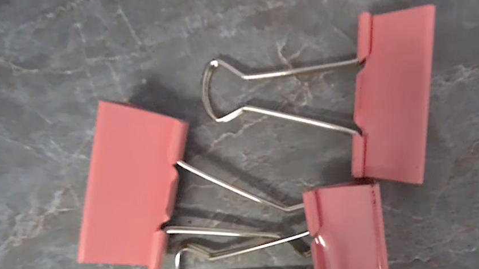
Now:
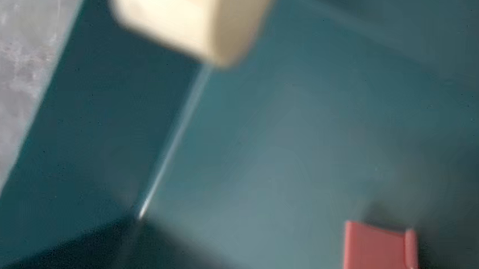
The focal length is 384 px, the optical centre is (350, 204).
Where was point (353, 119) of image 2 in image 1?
out of view
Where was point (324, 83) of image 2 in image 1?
out of view
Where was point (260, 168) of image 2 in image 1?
out of view
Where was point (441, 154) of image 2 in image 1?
out of view
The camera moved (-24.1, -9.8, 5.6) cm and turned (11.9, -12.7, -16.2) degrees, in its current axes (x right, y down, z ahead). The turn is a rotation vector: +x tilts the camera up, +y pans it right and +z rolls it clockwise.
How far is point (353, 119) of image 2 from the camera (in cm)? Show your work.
Same point in image 1: out of view, so can't triangulate
Depth ≈ 15.4 cm
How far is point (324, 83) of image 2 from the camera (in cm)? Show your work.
Same point in image 1: out of view, so can't triangulate
Depth ≈ 15.7 cm
